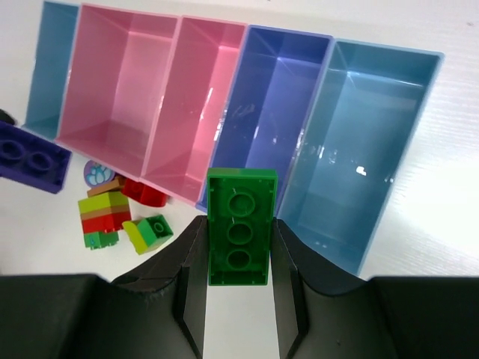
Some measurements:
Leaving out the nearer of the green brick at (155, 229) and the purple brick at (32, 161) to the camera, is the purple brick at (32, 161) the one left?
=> no
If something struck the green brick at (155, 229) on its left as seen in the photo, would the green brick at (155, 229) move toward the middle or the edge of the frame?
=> the middle
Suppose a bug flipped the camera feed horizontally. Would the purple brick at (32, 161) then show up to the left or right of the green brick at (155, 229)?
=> right
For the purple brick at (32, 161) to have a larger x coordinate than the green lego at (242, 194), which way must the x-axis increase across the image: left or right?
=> left
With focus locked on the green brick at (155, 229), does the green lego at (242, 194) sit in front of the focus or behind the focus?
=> in front of the focus
